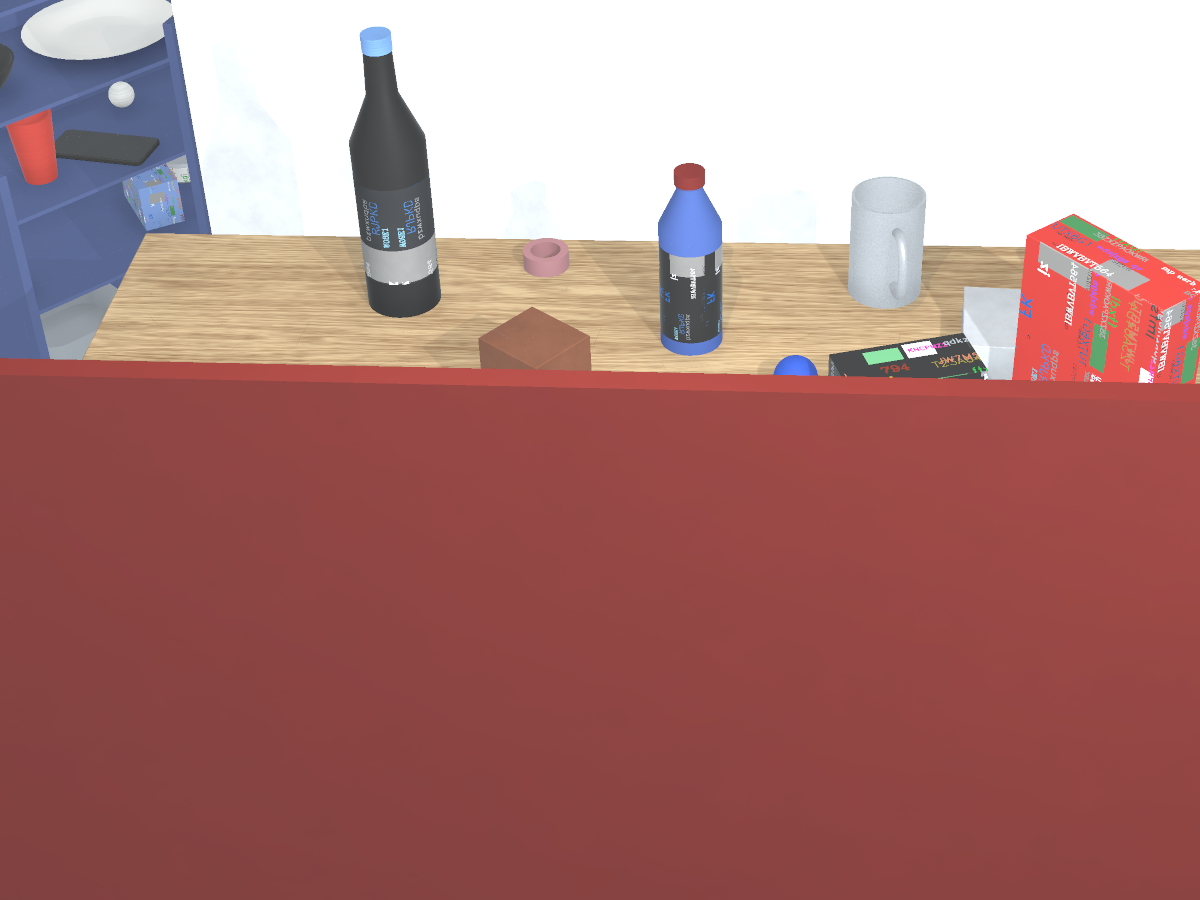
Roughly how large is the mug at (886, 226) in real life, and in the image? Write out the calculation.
True span ~ 13.3 cm
Edge pixels: (882, 308), (890, 177)
Apparent span = sqrt((890 - 882)**2 + (308 - 177)**2) = 131 px
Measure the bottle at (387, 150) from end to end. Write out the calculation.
True span ~ 30.7 cm
Edge pixels: (375, 26), (405, 317)
Apparent span = sqrt((405 - 375)**2 + (317 - 26)**2) = 293 px
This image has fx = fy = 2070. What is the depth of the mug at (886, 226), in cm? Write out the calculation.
Depth = focal length * true span / apparent span = 2070 * 13.3 / 131 = 210.2 cm
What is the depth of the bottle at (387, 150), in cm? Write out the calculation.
Depth = focal length * true span / apparent span = 2070 * 30.7 / 293 = 216.9 cm
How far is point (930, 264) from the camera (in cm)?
217.1
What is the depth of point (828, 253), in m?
2.20
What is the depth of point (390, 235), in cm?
206.8
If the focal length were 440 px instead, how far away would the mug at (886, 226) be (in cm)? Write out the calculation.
Depth = focal length * true span / apparent span = 440 * 13.3 / 131 = 44.7 cm
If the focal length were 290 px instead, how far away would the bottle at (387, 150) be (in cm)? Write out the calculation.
Depth = focal length * true span / apparent span = 290 * 30.7 / 293 = 30.4 cm
